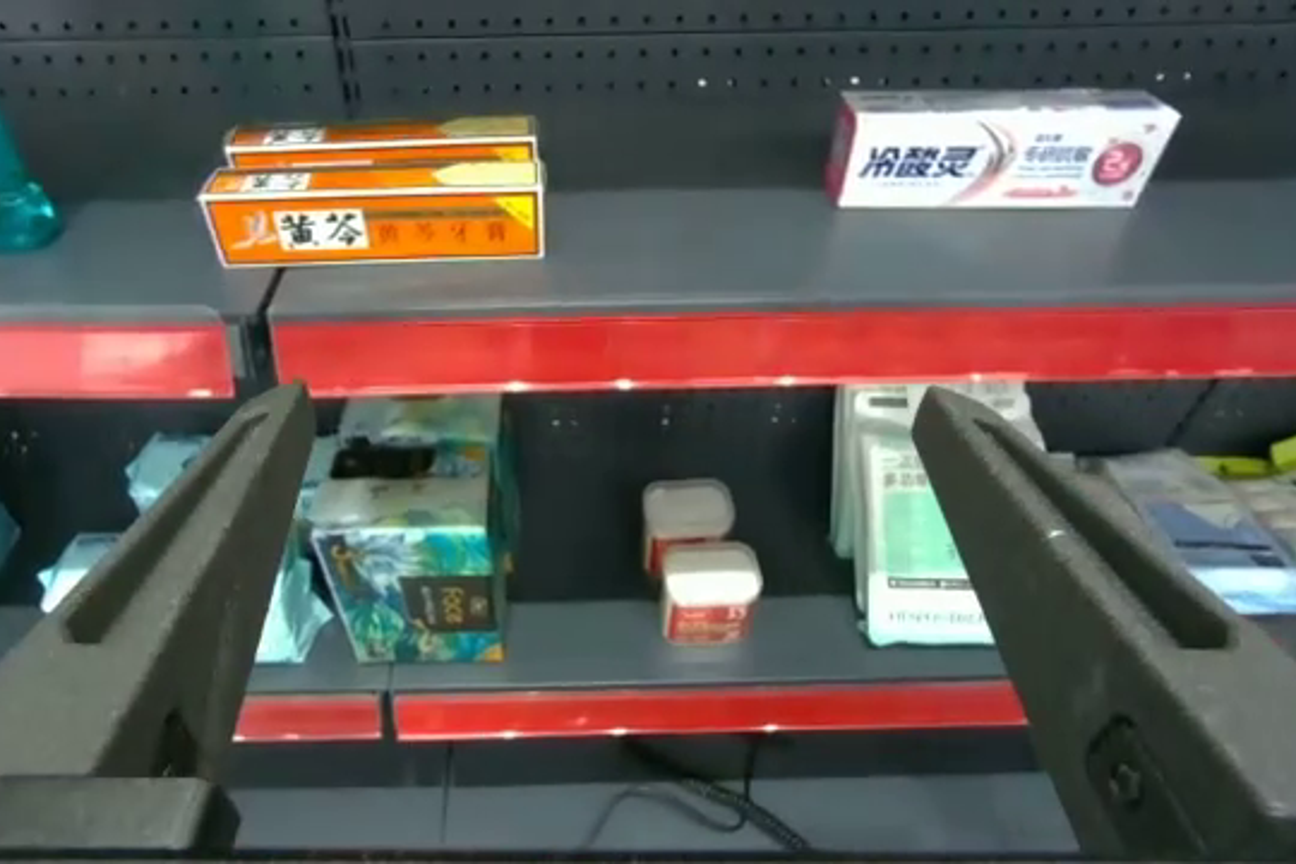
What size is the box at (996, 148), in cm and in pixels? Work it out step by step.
Physical size ≈ 18.4 cm
Edge pixels: (834, 148), (1162, 148)
Apparent size = 1162 − 834 = 328 px
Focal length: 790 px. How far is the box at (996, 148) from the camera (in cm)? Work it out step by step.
Distance = focal length × physical size / apparent size = 790 × 18.4 / 328 = 44.3 cm
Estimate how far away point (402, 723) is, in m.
0.719
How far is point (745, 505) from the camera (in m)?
0.836
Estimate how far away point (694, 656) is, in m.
0.725
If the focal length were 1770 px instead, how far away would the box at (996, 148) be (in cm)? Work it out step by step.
Distance = focal length × physical size / apparent size = 1770 × 18.4 / 328 = 99.3 cm
